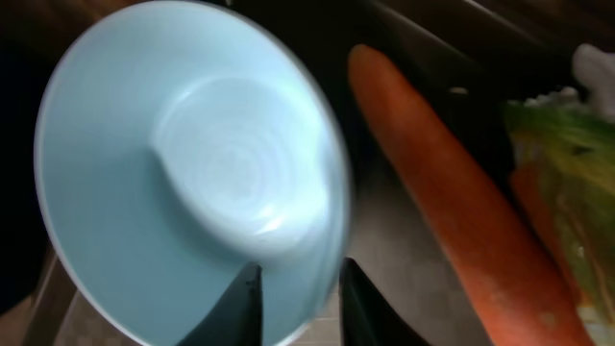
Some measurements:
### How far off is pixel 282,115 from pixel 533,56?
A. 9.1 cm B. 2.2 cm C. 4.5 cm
A

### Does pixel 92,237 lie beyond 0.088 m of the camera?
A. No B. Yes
B

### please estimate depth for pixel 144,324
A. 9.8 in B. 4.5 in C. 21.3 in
B

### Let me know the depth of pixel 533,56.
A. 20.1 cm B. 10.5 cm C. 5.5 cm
B

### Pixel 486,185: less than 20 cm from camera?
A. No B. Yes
B

